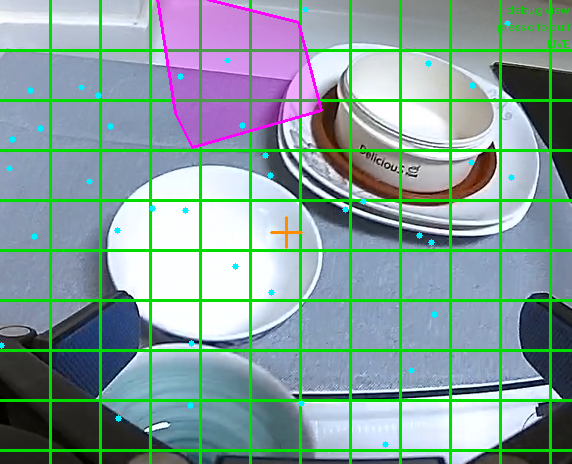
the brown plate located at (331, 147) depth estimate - 424 millimetres
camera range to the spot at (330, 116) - 443 millimetres
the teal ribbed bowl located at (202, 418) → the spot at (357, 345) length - 113 millimetres
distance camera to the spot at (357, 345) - 351 millimetres
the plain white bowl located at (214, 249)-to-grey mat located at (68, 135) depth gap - 67 millimetres
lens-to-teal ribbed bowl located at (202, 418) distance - 282 millimetres
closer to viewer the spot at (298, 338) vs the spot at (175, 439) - the spot at (175, 439)
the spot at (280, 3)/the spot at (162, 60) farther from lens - the spot at (280, 3)
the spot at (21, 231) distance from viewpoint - 360 millimetres
